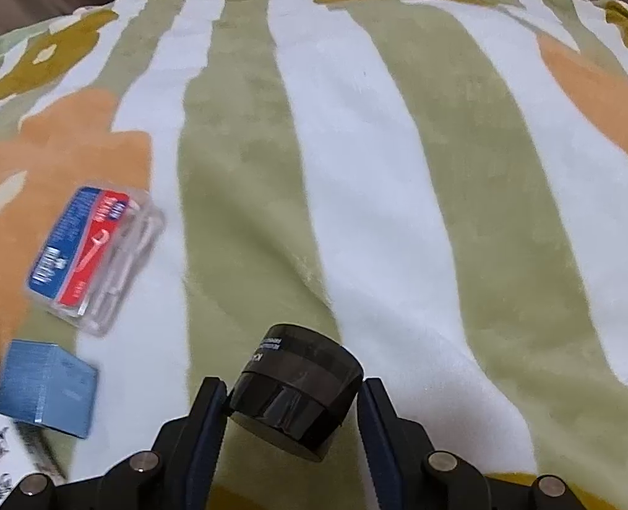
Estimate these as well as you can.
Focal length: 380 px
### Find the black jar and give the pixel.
(x=299, y=388)

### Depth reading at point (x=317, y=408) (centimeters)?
About 9.8cm.

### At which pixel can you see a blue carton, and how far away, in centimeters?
(x=48, y=388), 12.2cm

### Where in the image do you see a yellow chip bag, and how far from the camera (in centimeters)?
I can't spot any yellow chip bag.

